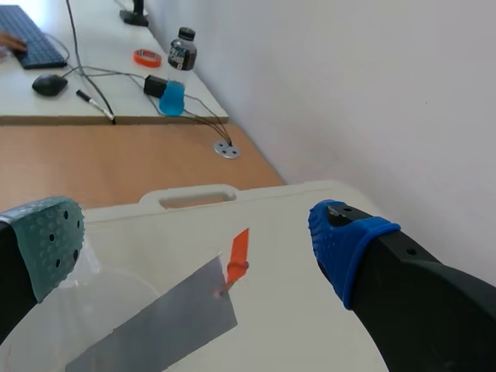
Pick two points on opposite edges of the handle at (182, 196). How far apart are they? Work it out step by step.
Physical span ≈ 12.8 cm
Endpoints: (139, 201), (240, 191)
Apparent span = √((240 - 139)² + (201 - 191)²) = 101 px
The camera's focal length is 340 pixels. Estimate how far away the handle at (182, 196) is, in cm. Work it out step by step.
Distance = focal length × physical span / apparent span = 340 × 12.8 / 101 = 43.1 cm
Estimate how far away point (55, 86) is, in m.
0.809
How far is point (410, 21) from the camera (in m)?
0.544
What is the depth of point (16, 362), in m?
0.233
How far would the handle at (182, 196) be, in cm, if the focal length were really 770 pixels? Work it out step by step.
Distance = focal length × physical span / apparent span = 770 × 12.8 / 101 = 97.6 cm
